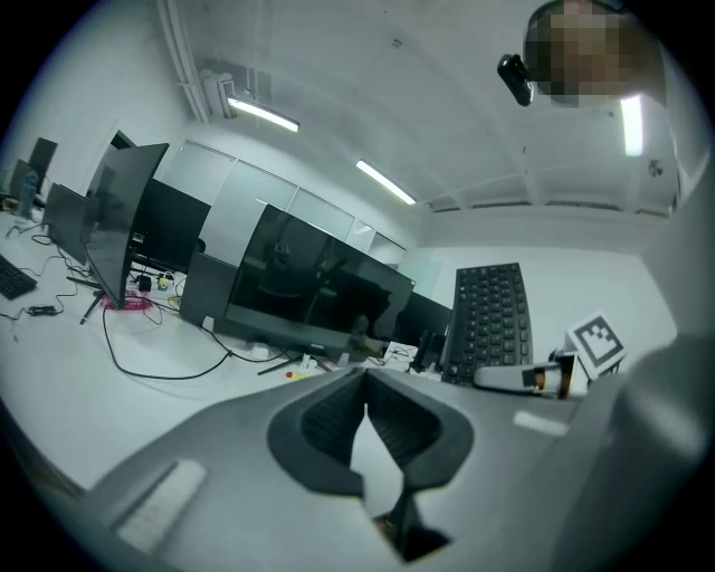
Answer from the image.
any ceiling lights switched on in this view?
Yes, several are lit.

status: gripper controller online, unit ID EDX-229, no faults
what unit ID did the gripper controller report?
EDX-229

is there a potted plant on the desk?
No, no plant in view.

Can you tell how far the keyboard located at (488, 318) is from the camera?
0.8 ft

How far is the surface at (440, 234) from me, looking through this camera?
11.5 ft

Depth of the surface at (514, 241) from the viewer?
7.1 ft

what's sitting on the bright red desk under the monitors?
The desk is white, not red; cables and small items are on it.

